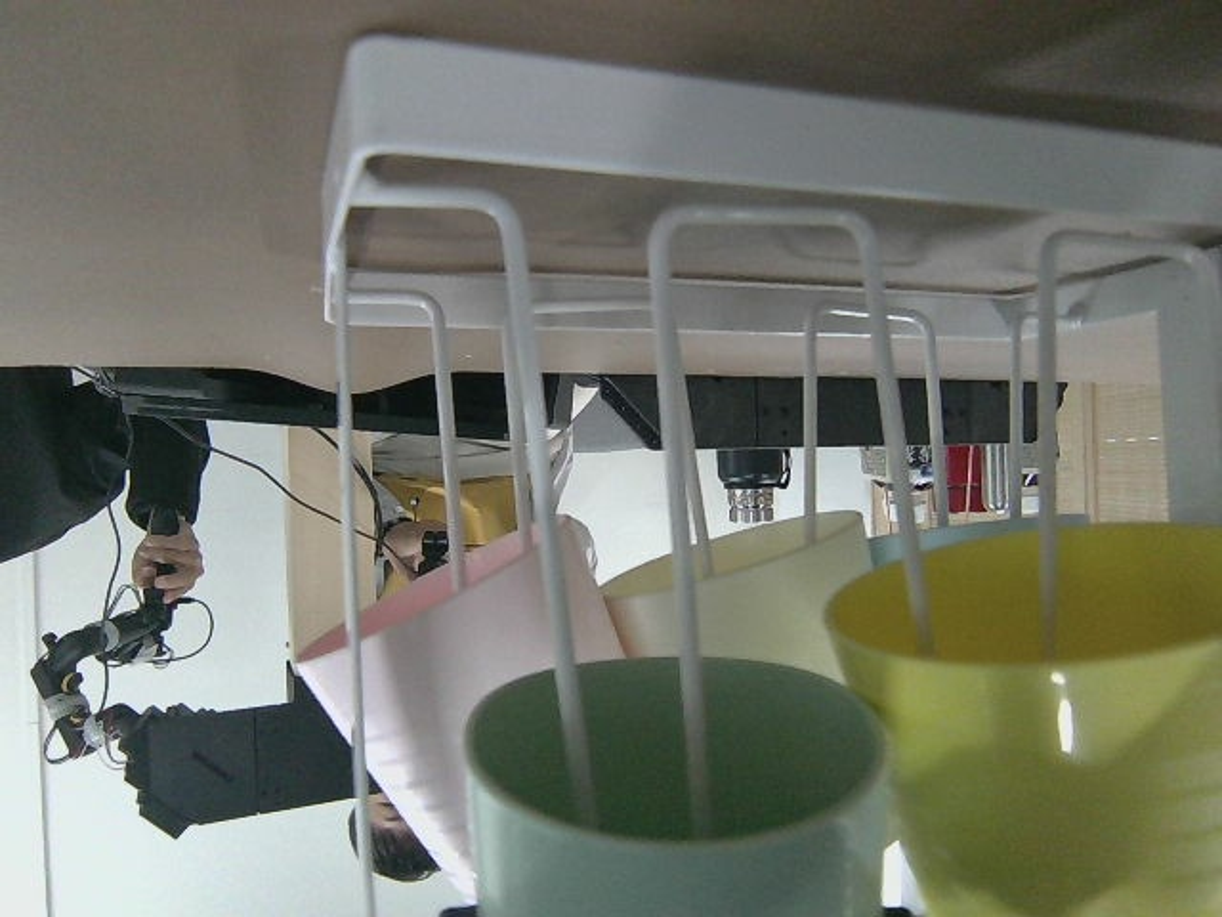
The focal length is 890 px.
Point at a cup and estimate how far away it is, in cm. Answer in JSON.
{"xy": [791, 849], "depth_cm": 11.3}
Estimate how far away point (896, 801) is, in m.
0.15
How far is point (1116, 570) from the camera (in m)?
0.18
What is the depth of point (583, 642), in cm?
21.3
